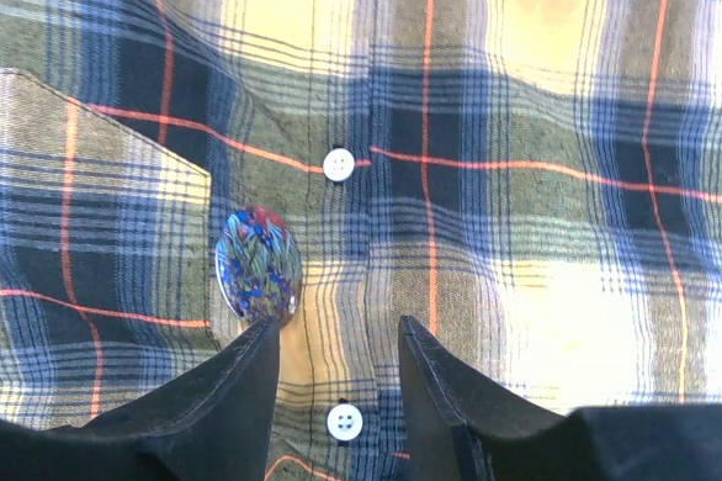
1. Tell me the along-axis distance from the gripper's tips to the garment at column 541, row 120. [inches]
3.6
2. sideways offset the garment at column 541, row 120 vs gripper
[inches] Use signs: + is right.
3.2
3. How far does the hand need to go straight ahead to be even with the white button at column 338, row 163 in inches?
2.7
